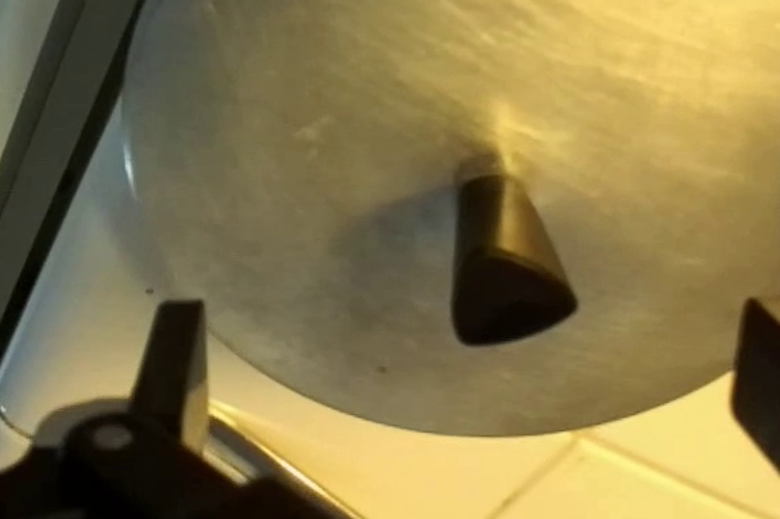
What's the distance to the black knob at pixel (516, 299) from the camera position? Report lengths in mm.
~172 mm
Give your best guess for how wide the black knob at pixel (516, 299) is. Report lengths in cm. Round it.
~2 cm
